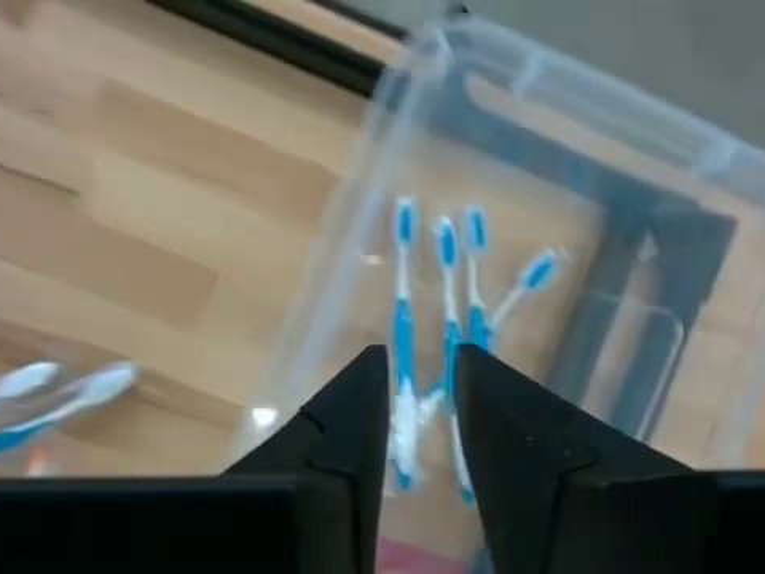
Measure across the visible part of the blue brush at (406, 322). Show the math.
Real size ≈ 18.9 cm
Endpoints: (404, 488), (408, 198)
Size in the image = √((408 - 404)² + (488 - 198)²) = 290 px
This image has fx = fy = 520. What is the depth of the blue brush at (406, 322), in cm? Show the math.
Distance = focal length × real size / size in the image = 520 × 18.9 / 290 = 33.9 cm
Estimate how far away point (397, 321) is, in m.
0.337
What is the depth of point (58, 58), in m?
0.321
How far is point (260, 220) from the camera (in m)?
0.333
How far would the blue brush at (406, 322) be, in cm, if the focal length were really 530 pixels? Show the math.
Distance = focal length × real size / size in the image = 530 × 18.9 / 290 = 34.5 cm
